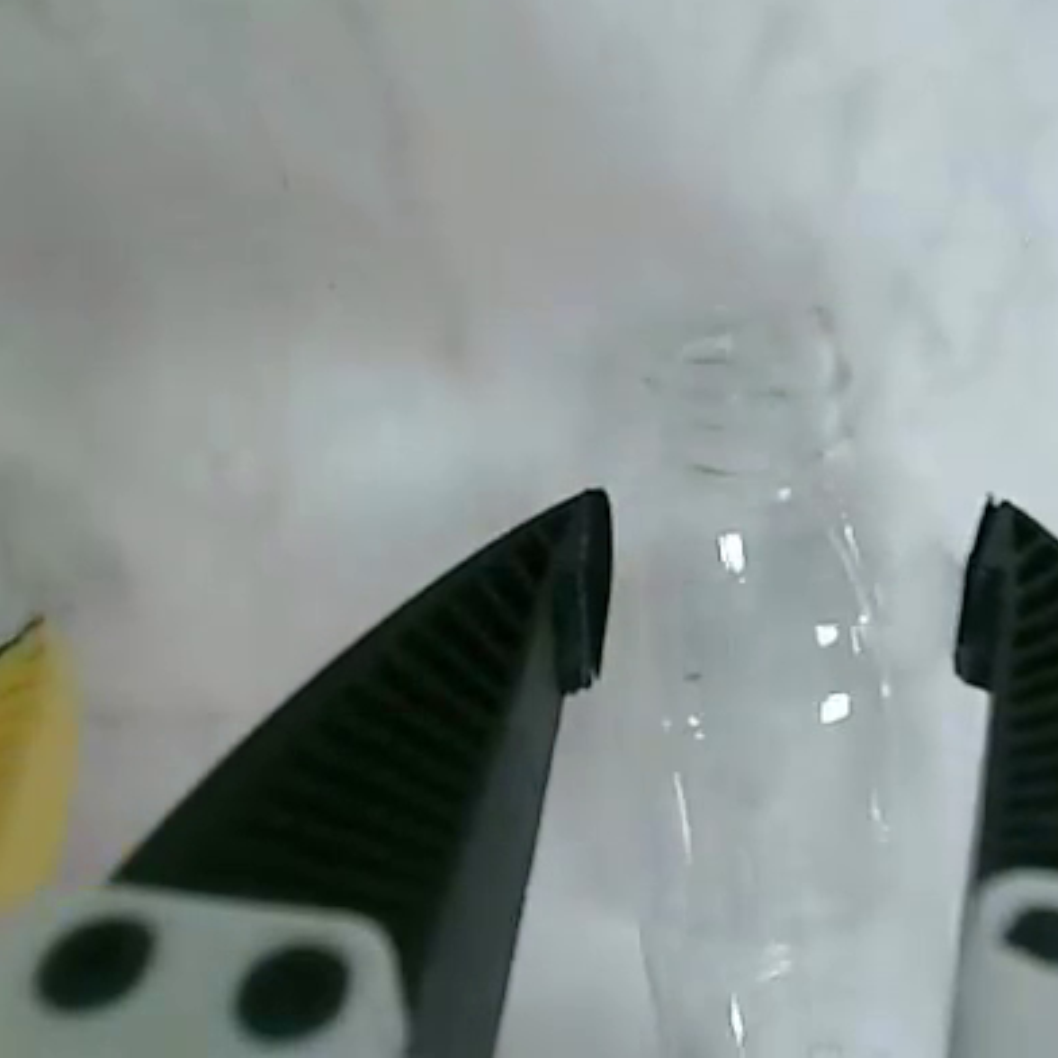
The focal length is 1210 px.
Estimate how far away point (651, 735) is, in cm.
16.2
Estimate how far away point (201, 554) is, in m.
0.154
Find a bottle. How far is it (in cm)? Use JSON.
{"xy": [757, 605], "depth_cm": 15.2}
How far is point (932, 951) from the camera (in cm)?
17.6
